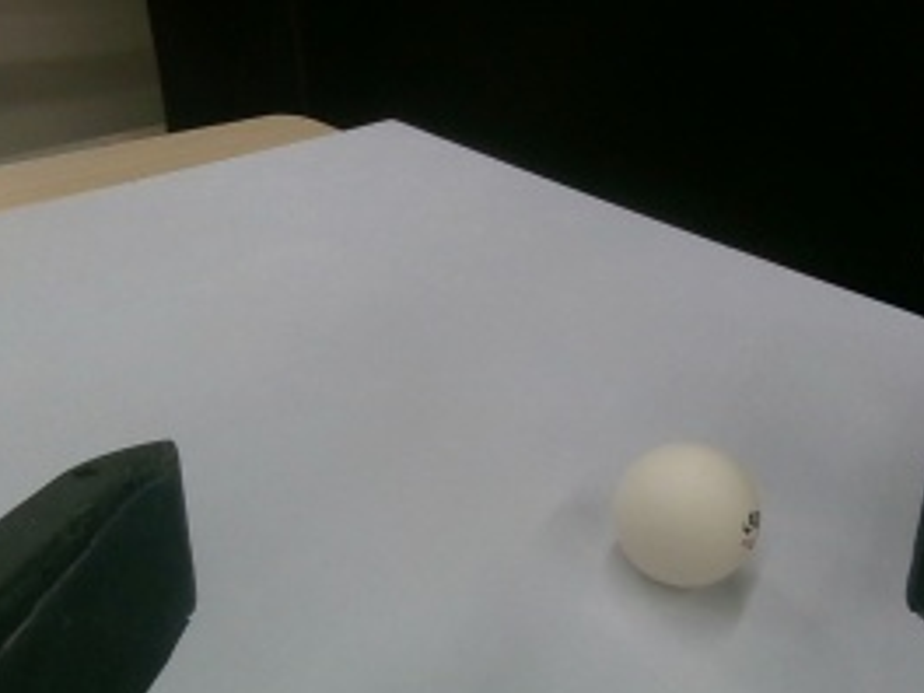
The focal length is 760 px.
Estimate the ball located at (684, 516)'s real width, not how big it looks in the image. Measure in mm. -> Roughly 38 millimetres.
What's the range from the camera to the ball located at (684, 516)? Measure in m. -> Depth: 0.198 metres.
